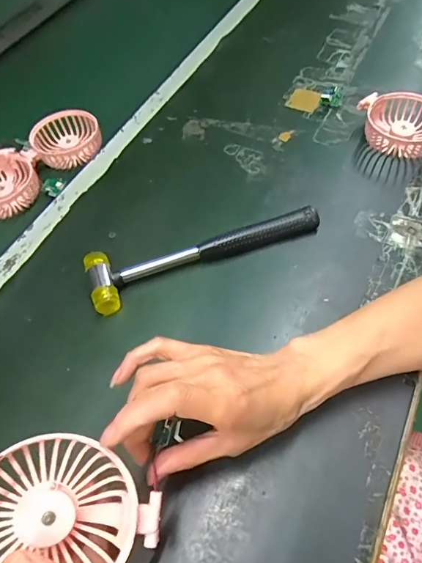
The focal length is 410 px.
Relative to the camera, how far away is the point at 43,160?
0.563 meters

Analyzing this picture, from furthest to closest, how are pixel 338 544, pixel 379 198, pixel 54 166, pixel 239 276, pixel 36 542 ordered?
pixel 54 166 → pixel 379 198 → pixel 239 276 → pixel 338 544 → pixel 36 542

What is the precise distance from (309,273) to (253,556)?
0.807ft

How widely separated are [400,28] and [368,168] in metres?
0.313

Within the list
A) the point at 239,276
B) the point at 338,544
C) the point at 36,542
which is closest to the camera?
the point at 36,542

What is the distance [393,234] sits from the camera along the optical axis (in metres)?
0.424

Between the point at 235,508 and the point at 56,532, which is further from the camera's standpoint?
the point at 235,508

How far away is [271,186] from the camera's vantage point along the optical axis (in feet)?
1.561

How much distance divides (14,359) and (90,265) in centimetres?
11.1

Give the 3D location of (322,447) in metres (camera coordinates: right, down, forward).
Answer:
(0.088, 0.131, 0.315)

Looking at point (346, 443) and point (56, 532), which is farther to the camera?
point (346, 443)

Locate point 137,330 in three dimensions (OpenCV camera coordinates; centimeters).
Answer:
(-6.9, 4.6, 39.1)

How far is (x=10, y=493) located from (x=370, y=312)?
27.8 centimetres

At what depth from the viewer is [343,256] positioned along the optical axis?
416 mm

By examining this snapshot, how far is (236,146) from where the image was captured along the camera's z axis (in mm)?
521

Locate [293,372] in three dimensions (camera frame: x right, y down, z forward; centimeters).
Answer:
(5.9, 6.5, 29.1)

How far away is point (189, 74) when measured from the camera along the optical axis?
610 millimetres

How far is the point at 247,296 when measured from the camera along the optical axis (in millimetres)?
397

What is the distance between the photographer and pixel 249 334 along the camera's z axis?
15.12 inches

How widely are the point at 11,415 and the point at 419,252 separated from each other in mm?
410

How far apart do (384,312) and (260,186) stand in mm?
221

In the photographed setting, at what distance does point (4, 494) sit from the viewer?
0.234 metres

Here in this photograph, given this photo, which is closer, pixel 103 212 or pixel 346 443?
pixel 346 443
